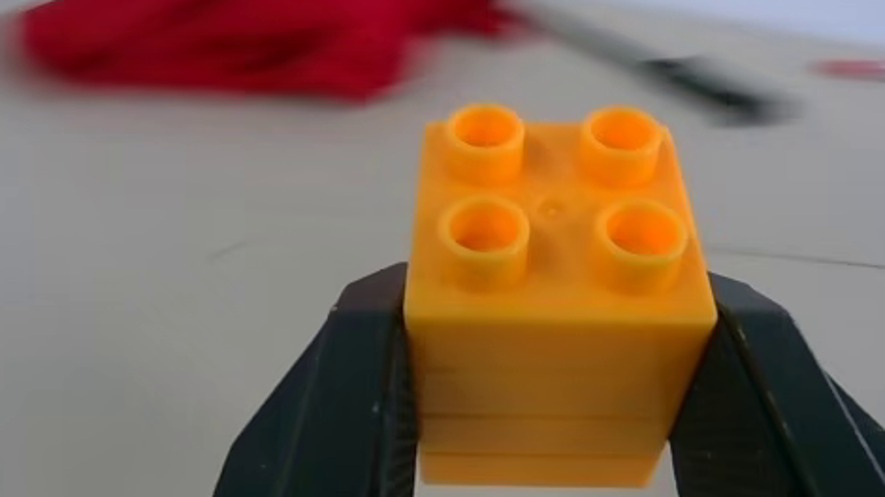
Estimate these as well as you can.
Prompt: In the real world, how wide is the orange-yellow studded plastic toy brick at 558,294 in cm?
Response: 3.1 centimetres

Prompt: How big is the orange-yellow studded plastic toy brick at 558,294 along its longest side in cm?
Response: 4.7 centimetres

Prompt: Looking at this photo, what's the depth of the orange-yellow studded plastic toy brick at 558,294 in cm?
Response: 7.6 centimetres

